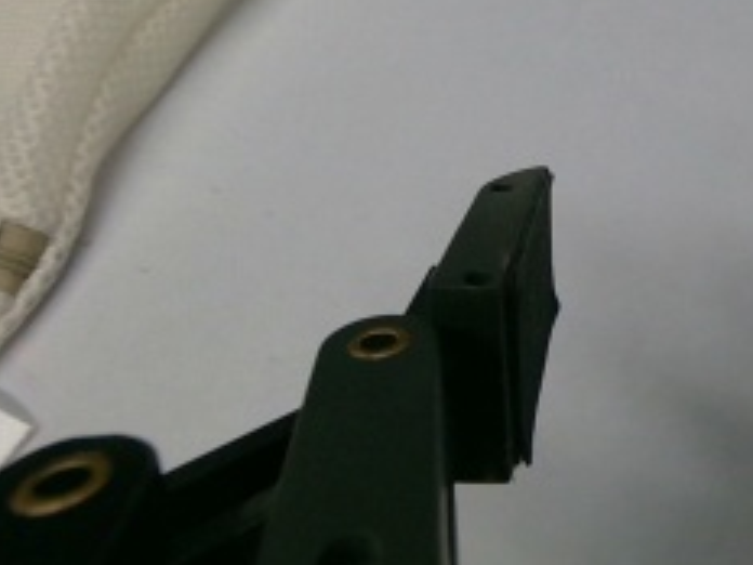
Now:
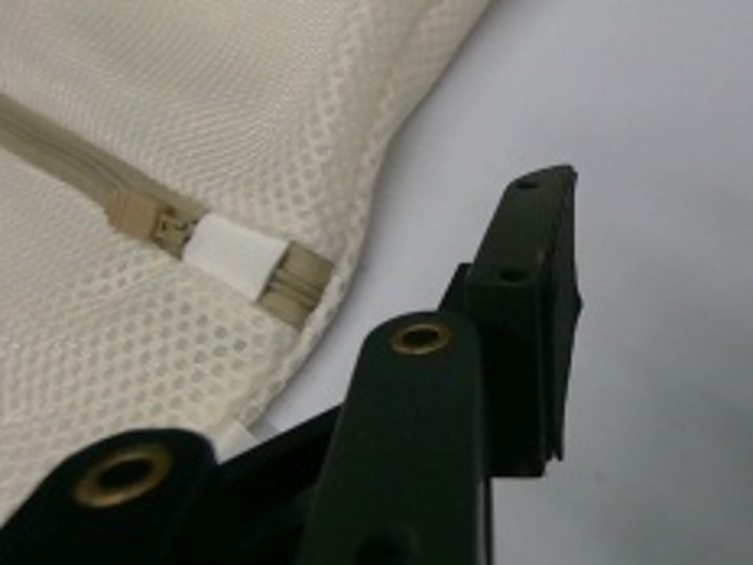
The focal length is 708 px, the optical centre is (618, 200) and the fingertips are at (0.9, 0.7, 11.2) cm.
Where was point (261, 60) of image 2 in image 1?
out of view
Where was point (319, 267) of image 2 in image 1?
[32, 239]
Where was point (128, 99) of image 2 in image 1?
out of view
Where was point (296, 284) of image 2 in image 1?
[10, 255]
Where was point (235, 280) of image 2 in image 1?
out of view
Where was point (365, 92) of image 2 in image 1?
[74, 90]
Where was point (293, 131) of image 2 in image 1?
[1, 127]
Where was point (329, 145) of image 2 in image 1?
[35, 135]
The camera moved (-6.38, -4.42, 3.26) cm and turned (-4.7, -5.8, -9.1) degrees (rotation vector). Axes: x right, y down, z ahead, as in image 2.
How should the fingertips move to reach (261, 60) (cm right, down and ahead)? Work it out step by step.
Match in image 1: out of view, so can't triangulate
Depth ~ 21.2 cm
Right of the camera = (x - centre x) * depth / focal length = (261 - 618) * 21.2 / 708 = -10.7 cm
Down from the camera = (y - centre y) * depth / focal length = (60 - 200) * 21.2 / 708 = -4.2 cm
Offset = (right, down, depth) - fingertips = (-10.7, -4.2, 21.2) - (0.9, 0.7, 11.2) = (-11.6, -4.9, 10.0) cm
Between the fingers? no
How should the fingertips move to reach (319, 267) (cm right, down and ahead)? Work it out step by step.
Match in image 1: (32, 239)
Lens distortion: small
Corrected for the turn = (32, 239) rotated by (4.7, 5.8, 9.1) degrees = (147, 99)
Disparity in x = 147 - 319 = -172 px
Pixels from centre = 147 - 618 = -471 px
Depth = (focal length * move right - pixels from centre * move ahead) / disparity = (708 * (-6.38) - (-471) * 3.26) / (-172) = (-4517.04 - (-1535.46)) / (-172) = -2981.58 / (-172) = 17.3 cm
Right of the camera = (x - centre x) * depth / focal length = (319 - 618) * 17.3 / 708 = -7.3 cm
Down from the camera = (y - centre y) * depth / focal length = (267 - 200) * 17.3 / 708 = 1.6 cm
Offset = (right, down, depth) - fingertips = (-7.3, 1.6, 17.3) - (0.9, 0.7, 11.2) = (-8.2, 0.9, 6.1) cm
Between the fingers? no
